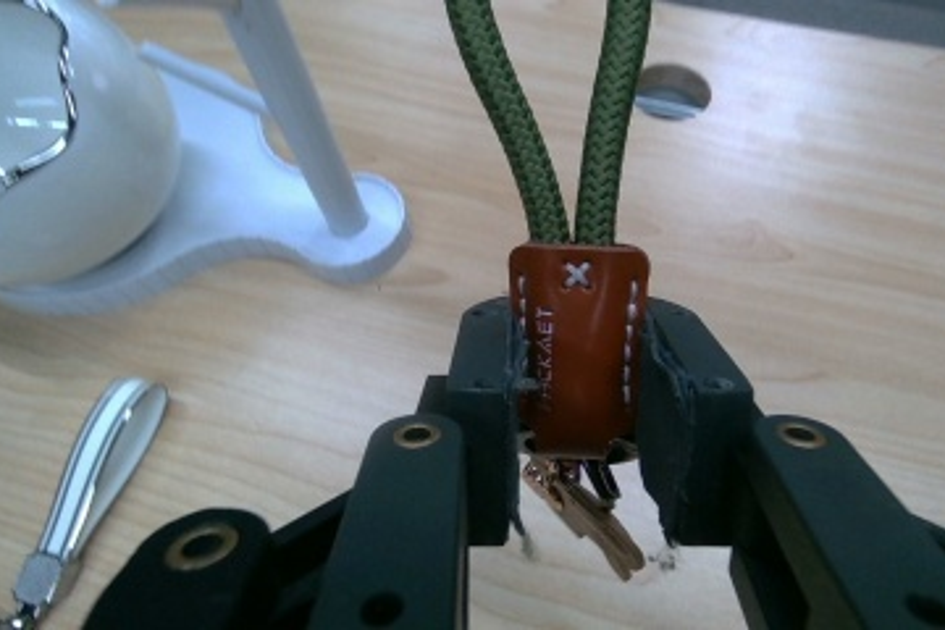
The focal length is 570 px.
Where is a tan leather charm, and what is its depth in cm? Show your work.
Pixel: (578, 282)
Edges: (578, 245), (578, 458)
Size in the image = 458 - 245 = 213 px
Real size ~ 3.4 cm
Distance from the camera = focal length * real size / size in the image = 570 * 3.4 / 213 = 9.1 cm
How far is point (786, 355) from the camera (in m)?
0.260
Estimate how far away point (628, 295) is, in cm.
8.9
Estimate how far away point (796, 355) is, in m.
0.260
